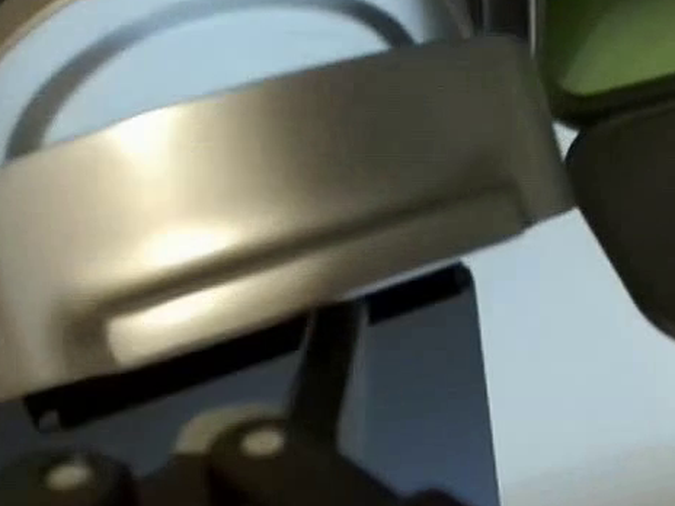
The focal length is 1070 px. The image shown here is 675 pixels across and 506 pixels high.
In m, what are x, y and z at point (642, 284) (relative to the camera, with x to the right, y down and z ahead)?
(0.108, 0.011, 0.370)

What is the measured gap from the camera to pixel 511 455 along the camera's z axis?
0.85 metres

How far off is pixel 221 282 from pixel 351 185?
0.87 inches

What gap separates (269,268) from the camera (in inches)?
5.78

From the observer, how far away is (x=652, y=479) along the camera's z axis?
0.92m

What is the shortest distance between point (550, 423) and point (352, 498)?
766mm

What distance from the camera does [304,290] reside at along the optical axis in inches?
5.78

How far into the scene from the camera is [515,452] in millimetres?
847

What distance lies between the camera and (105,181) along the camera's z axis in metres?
0.15

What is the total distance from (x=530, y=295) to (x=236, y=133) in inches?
24.76

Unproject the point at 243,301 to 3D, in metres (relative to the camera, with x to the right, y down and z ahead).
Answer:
(-0.012, 0.007, 0.146)

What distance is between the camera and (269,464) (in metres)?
0.11

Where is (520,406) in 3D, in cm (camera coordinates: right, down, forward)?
(14.2, 11.9, 81.7)

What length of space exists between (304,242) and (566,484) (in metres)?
0.79

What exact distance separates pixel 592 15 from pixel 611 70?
0.125 ft

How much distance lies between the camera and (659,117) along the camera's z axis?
1.378 feet

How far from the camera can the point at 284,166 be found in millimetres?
147
